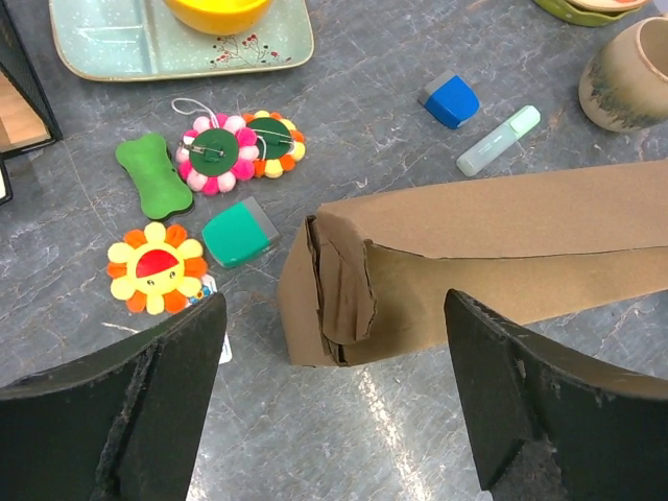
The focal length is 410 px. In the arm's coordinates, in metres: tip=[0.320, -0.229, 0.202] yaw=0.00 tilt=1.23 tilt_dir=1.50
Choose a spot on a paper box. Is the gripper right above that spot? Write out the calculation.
Paper box: at (550, 244)
Where the gripper would land: (326, 314)
Offset right in the image ~ 0.071 m
Offset up in the image ~ 0.017 m
Image right, in the arm's axes = (cos(yaw), sin(yaw)) = (cos(0.00), sin(0.00)) = (1.000, 0.000)
Image up, in the arm's axes = (-sin(yaw), cos(yaw)) = (0.000, 1.000)
Move = offset right * image right + offset up * image up = 0.071 * (1.000, 0.000) + 0.017 * (0.000, 1.000) = (0.071, 0.017) m
New position = tip + move = (0.320, -0.229) + (0.071, 0.017) = (0.391, -0.212) m
Distance to move = sqrt(0.071**2 + 0.017**2) = 0.073 m
Lined up (within 0.02 m)? 0.073 >= 0.02, so no
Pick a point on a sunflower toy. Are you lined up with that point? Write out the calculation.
Sunflower toy: at (157, 268)
Where the gripper would land: (326, 314)
Offset right in the image ~ -0.104 m
Offset up in the image ~ 0.059 m
Image right, in the arm's axes = (cos(yaw), sin(yaw)) = (cos(0.00), sin(0.00)) = (1.000, 0.000)
Image up, in the arm's axes = (-sin(yaw), cos(yaw)) = (0.000, 1.000)
Move = offset right * image right + offset up * image up = -0.104 * (1.000, 0.000) + 0.059 * (0.000, 1.000) = (-0.104, 0.059) m
New position = tip + move = (0.320, -0.229) + (-0.104, 0.059) = (0.216, -0.170) m
Distance to move = sqrt((-0.104)**2 + 0.059**2) = 0.120 m
Lined up (within 0.02 m)? 0.120 >= 0.02, so no
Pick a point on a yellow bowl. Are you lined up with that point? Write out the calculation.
Yellow bowl: at (207, 16)
Where the gripper would land: (326, 314)
Offset right in the image ~ -0.084 m
Offset up in the image ~ 0.261 m
Image right, in the arm's axes = (cos(yaw), sin(yaw)) = (cos(0.00), sin(0.00)) = (1.000, 0.000)
Image up, in the arm's axes = (-sin(yaw), cos(yaw)) = (0.000, 1.000)
Move = offset right * image right + offset up * image up = -0.084 * (1.000, 0.000) + 0.261 * (0.000, 1.000) = (-0.084, 0.261) m
New position = tip + move = (0.320, -0.229) + (-0.084, 0.261) = (0.236, 0.032) m
Distance to move = sqrt((-0.084)**2 + 0.261**2) = 0.274 m
Lined up (within 0.02 m)? 0.274 >= 0.02, so no
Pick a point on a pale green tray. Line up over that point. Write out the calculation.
Pale green tray: at (110, 41)
Where the gripper would land: (326, 314)
Offset right in the image ~ -0.172 m
Offset up in the image ~ 0.265 m
Image right, in the arm's axes = (cos(yaw), sin(yaw)) = (cos(0.00), sin(0.00)) = (1.000, 0.000)
Image up, in the arm's axes = (-sin(yaw), cos(yaw)) = (0.000, 1.000)
Move = offset right * image right + offset up * image up = -0.172 * (1.000, 0.000) + 0.265 * (0.000, 1.000) = (-0.172, 0.265) m
New position = tip + move = (0.320, -0.229) + (-0.172, 0.265) = (0.148, 0.036) m
Distance to move = sqrt((-0.172)**2 + 0.265**2) = 0.316 m
Lined up before moving (within 0.02 m)? 0.316 >= 0.02, so no
